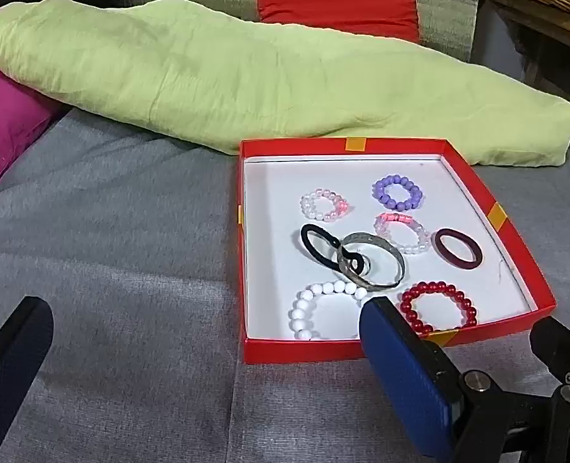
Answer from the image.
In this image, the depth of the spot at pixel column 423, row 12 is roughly 0.88 m.
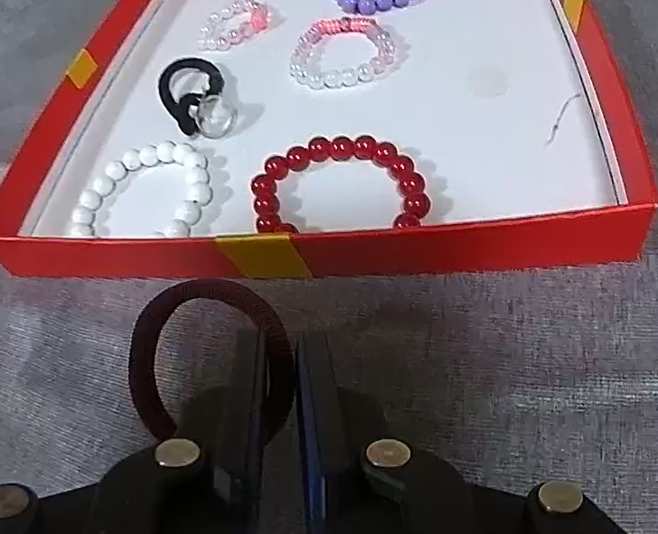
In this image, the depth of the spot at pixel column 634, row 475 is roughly 0.13 m.
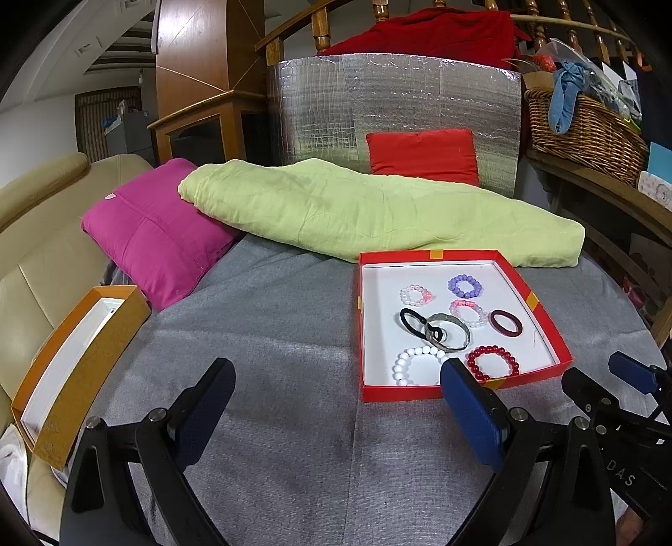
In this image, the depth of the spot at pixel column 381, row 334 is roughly 0.32 m.
